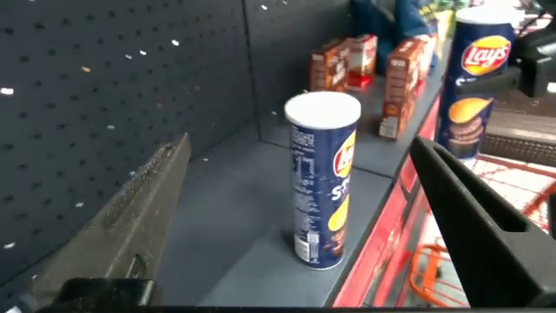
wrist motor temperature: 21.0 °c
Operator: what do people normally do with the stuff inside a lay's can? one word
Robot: eat
Operator: Give me the depth of the chip can at (323, 178).
Robot: About 11.5 inches
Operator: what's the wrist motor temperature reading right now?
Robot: the wrist motor temperature is 21.0 °c.
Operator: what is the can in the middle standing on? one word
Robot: shelf
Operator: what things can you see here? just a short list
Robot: chip cans, small boxes, a shelf, gripper fingers
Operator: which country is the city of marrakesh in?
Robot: morocco
